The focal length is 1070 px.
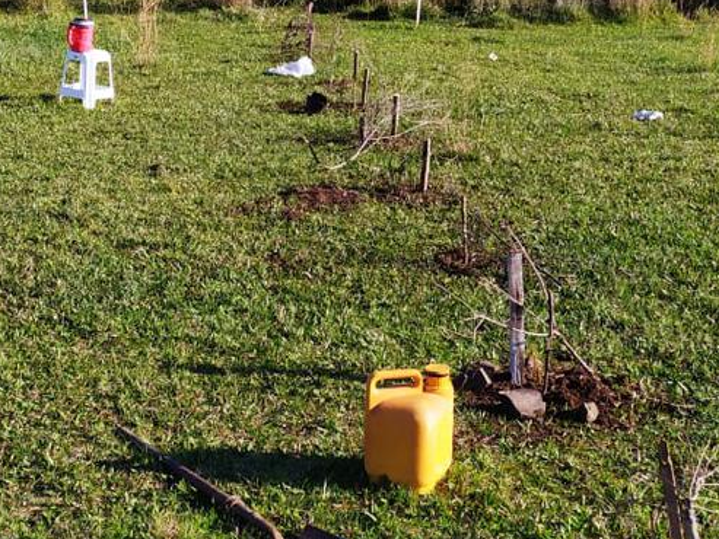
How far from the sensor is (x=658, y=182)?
18.7 ft

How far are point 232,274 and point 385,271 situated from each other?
632 millimetres

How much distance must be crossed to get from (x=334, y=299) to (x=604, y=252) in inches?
49.5

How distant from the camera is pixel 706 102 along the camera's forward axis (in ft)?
25.3

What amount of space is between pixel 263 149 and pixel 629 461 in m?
3.79

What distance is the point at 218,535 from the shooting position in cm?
274

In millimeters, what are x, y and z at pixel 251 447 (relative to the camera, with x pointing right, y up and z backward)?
(-312, -507, -3139)

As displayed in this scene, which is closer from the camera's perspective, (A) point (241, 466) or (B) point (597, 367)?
(A) point (241, 466)

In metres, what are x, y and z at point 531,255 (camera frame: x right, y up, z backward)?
(0.73, 0.07, -4.62)

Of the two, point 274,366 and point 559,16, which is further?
point 559,16

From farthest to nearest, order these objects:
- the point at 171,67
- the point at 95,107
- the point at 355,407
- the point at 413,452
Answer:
the point at 171,67 → the point at 95,107 → the point at 355,407 → the point at 413,452

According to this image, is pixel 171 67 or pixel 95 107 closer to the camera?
pixel 95 107

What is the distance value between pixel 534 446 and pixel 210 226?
235 cm

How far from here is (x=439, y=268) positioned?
4.46 meters

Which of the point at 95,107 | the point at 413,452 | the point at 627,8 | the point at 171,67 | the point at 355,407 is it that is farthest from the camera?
the point at 627,8

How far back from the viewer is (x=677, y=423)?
3.28m

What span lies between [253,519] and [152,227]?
8.17 feet

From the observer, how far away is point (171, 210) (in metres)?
5.27

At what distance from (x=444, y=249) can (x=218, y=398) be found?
156 cm

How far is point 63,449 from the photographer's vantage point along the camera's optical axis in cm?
311

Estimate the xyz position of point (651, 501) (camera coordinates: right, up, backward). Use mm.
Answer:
(751, -592, -2870)

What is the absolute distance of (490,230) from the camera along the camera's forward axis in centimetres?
495

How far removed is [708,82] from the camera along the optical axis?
8488mm
